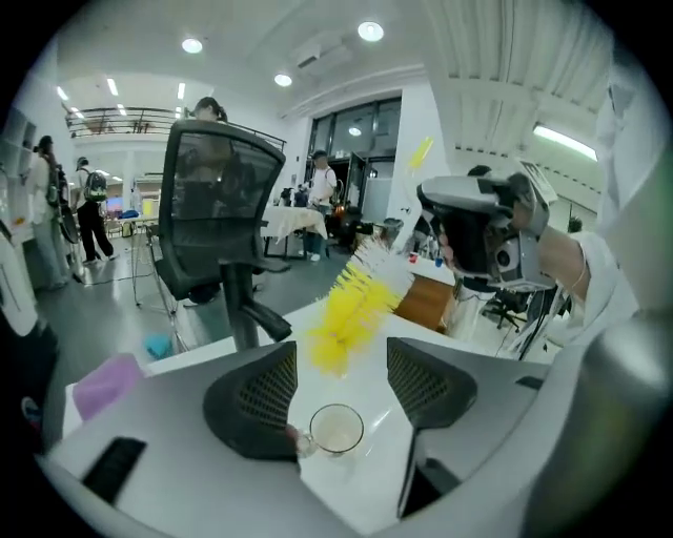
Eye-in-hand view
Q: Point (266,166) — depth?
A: 0.58 m
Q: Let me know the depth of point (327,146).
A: 4.73 m
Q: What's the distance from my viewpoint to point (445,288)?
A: 0.93 m
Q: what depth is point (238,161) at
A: 0.47 m
